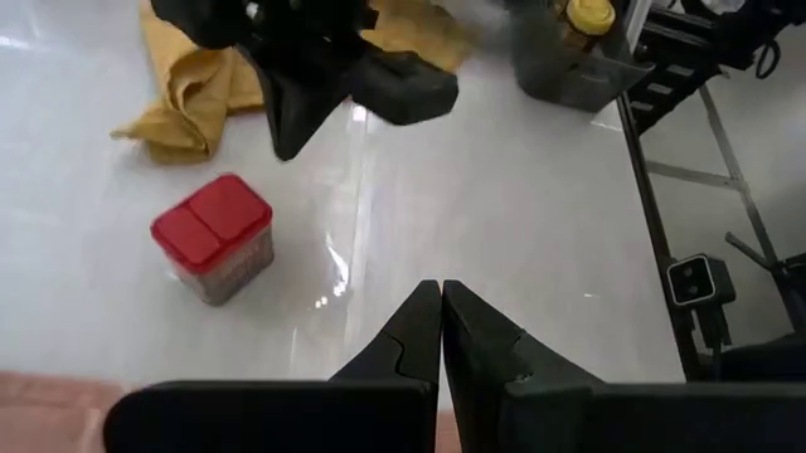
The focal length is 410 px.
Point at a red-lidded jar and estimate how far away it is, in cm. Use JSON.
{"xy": [210, 233], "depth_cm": 25.6}
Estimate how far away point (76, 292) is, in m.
0.292
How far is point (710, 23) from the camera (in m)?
0.691
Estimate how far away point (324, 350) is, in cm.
31.9
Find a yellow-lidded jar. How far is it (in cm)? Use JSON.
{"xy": [583, 27], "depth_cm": 42.6}
